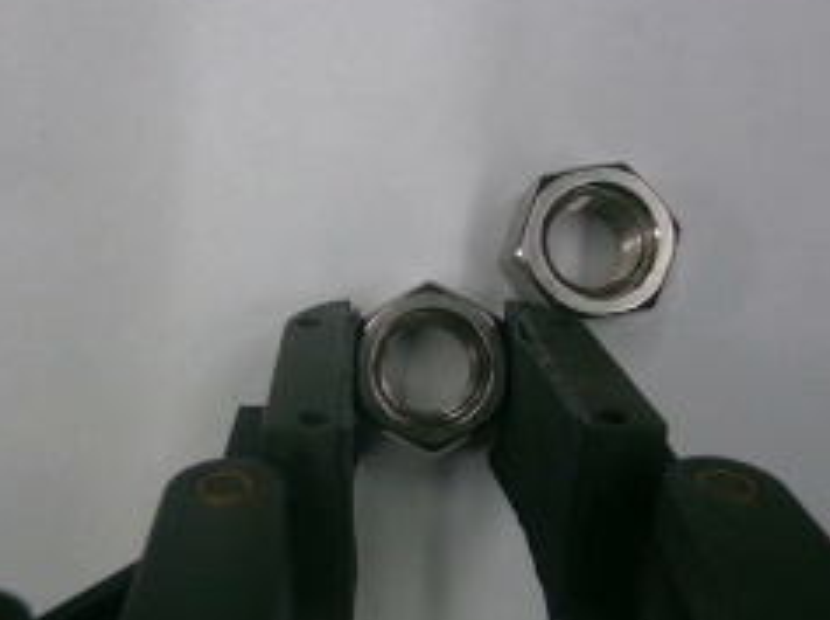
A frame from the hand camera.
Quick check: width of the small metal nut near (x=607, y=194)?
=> 2.1 cm
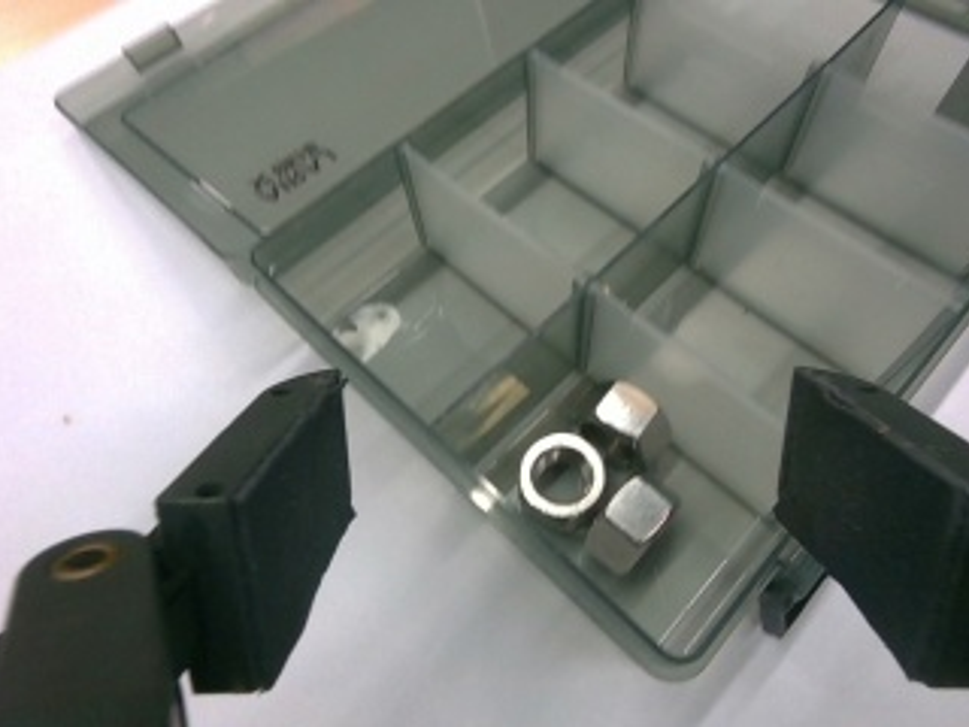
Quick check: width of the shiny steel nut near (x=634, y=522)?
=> 1.1 cm
